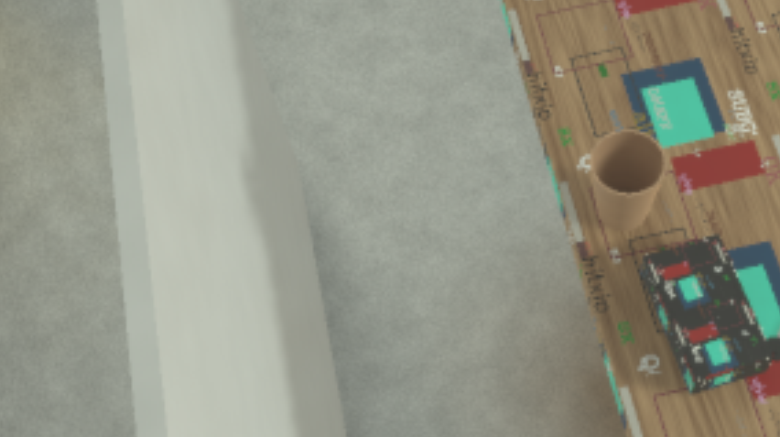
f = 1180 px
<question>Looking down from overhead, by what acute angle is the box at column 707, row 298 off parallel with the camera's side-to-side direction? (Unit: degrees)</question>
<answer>75</answer>
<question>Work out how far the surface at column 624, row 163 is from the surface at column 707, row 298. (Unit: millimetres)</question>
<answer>164</answer>
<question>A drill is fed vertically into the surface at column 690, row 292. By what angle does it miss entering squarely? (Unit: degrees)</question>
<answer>0</answer>
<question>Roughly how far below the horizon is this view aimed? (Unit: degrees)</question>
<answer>62</answer>
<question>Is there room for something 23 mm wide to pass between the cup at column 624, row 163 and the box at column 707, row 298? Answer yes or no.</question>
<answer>yes</answer>
